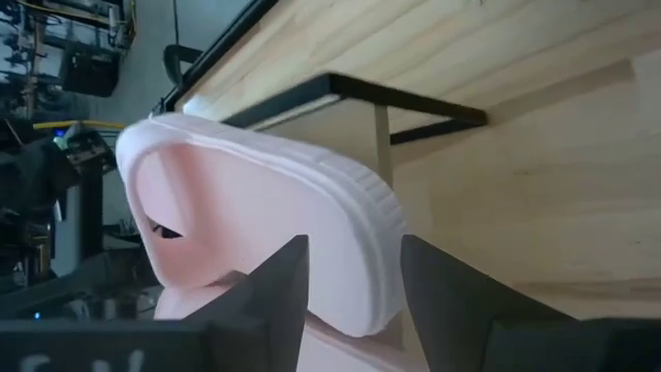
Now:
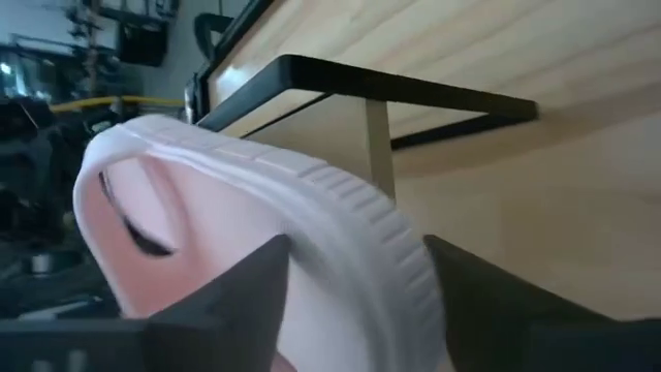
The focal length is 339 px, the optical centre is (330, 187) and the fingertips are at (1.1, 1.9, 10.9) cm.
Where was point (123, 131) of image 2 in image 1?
[158, 124]
